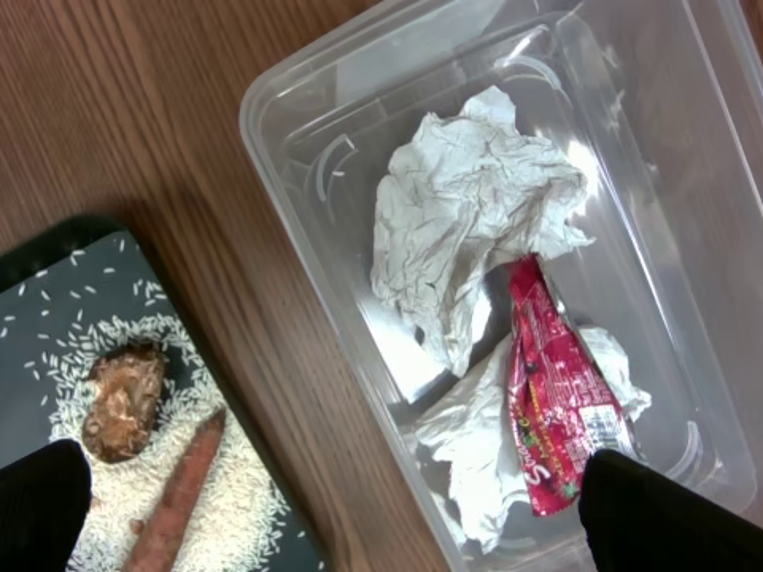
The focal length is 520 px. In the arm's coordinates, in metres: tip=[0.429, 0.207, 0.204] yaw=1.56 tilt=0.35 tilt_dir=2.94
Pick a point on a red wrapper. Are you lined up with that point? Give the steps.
Red wrapper: pixel (566, 415)
Going straight down, the gripper lands at: (311, 303)
Gap right in the picture ≈ 0.135 m
Gap up in the picture ≈ -0.053 m
Picture right, in the arm's axes = (cos(yaw), sin(yaw)) = (cos(1.56), sin(1.56)) = (0.011, 1.000)
Picture up, in the arm's axes = (-sin(yaw), cos(yaw)) = (-1.000, 0.011)
Move = gap right × picture right + gap up × picture up = 0.135 × (0.011, 1.000) + (-0.053) × (-1.000, 0.011) = (0.054, 0.134) m
Target = tip + move = (0.429, 0.207) + (0.054, 0.134) = (0.483, 0.341) m
Distance to move = √(0.054² + 0.134²) = 0.144 m
Lined up (within 0.02 m)? 0.144 ≥ 0.02, so no
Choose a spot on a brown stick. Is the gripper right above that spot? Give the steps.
Brown stick: pixel (161, 541)
Going straight down, the gripper lands at: (311, 303)
Gap right in the picture ≈ -0.084 m
Gap up in the picture ≈ -0.131 m
Picture right, in the arm's axes = (cos(yaw), sin(yaw)) = (cos(1.56), sin(1.56)) = (0.011, 1.000)
Picture up, in the arm's axes = (-sin(yaw), cos(yaw)) = (-1.000, 0.011)
Move = gap right × picture right + gap up × picture up = -0.084 × (0.011, 1.000) + (-0.131) × (-1.000, 0.011) = (0.130, -0.085) m
Target = tip + move = (0.429, 0.207) + (0.130, -0.085) = (0.559, 0.122) m
Distance to move = √(0.130² + (-0.085)²) = 0.155 m
Lined up (within 0.02 m)? 0.155 ≥ 0.02, so no
